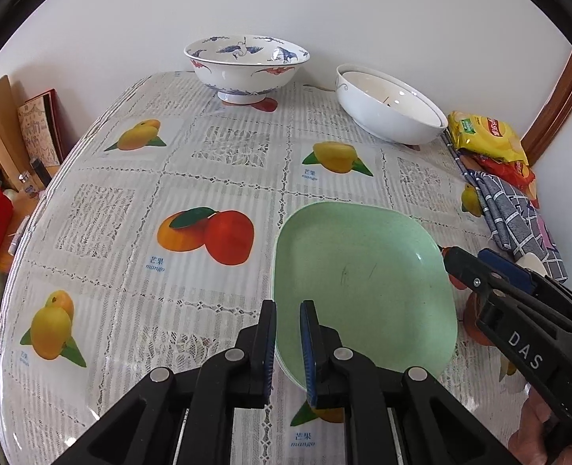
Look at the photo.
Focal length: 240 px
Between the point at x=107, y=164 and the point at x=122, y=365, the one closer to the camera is the point at x=122, y=365.
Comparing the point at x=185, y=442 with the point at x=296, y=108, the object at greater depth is the point at x=296, y=108.
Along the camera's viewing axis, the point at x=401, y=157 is 30.6 cm out.
